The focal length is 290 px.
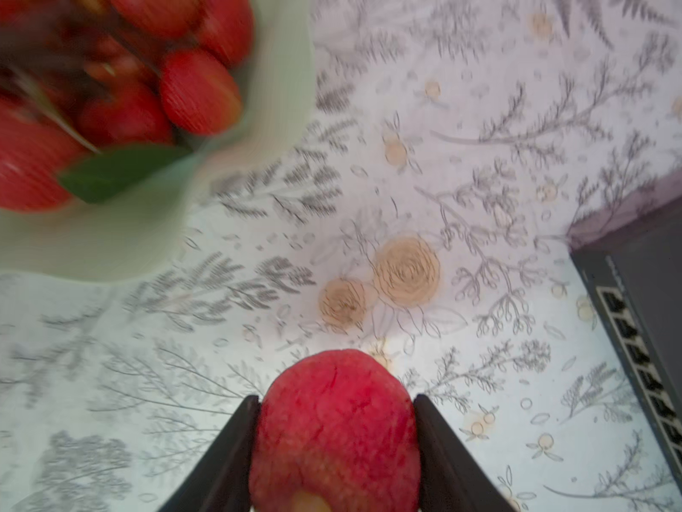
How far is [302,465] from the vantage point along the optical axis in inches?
2.91

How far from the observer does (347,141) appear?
0.554ft

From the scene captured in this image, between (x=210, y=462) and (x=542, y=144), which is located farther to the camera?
(x=542, y=144)

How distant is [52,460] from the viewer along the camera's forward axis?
0.531 ft

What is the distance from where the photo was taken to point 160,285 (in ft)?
0.540

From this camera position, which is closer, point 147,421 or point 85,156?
point 85,156

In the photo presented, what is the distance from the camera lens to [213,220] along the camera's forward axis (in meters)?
0.166

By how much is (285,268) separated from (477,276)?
113 millimetres

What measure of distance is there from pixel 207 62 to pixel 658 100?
261mm

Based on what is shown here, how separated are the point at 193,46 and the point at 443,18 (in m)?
0.145

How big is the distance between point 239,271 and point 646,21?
0.287 metres

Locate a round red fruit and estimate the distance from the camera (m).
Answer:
(334, 430), 0.077 m

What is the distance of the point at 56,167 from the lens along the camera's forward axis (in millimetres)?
105

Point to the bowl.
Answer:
(111, 239)

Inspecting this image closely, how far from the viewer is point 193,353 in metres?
0.165

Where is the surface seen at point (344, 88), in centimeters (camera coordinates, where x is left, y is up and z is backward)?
(-0.2, 9.4, -16.9)

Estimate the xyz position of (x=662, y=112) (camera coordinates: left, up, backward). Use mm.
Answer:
(-196, 82, -175)

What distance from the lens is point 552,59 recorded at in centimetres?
17.3

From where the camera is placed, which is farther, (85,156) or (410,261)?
(410,261)
